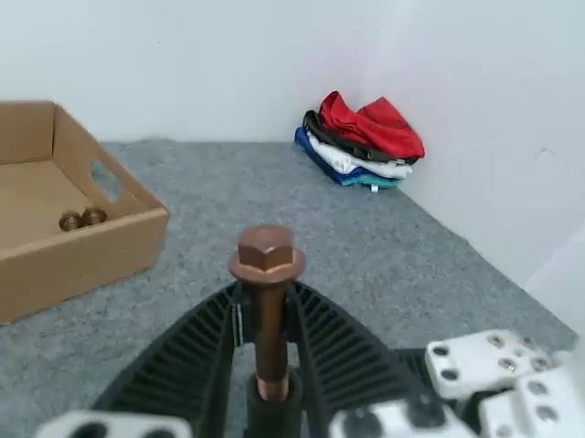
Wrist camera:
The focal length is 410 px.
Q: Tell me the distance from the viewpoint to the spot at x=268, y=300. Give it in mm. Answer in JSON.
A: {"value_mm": 124}
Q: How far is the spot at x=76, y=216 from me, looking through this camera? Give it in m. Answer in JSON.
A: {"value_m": 0.365}
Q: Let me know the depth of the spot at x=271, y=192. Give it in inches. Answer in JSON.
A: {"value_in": 22.4}
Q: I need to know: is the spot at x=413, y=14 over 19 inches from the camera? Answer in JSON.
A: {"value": true}
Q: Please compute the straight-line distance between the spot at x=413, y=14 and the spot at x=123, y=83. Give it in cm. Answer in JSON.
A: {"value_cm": 48.1}
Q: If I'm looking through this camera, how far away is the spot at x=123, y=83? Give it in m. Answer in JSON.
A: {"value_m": 0.490}
